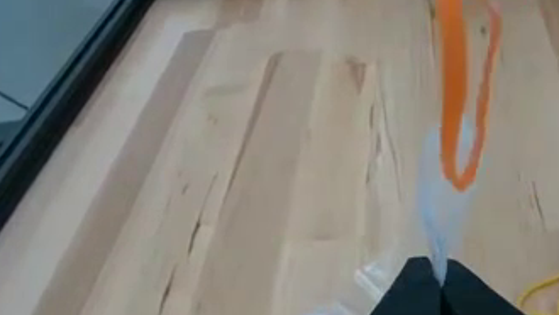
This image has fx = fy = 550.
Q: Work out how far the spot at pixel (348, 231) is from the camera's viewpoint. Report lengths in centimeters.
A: 30.2
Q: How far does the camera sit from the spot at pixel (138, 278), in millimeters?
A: 315
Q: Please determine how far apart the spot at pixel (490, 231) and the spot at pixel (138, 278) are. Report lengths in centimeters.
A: 19.3
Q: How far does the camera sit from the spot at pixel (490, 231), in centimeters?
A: 27.7
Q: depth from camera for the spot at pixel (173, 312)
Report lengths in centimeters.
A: 29.2
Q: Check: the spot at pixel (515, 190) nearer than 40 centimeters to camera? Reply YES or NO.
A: YES.
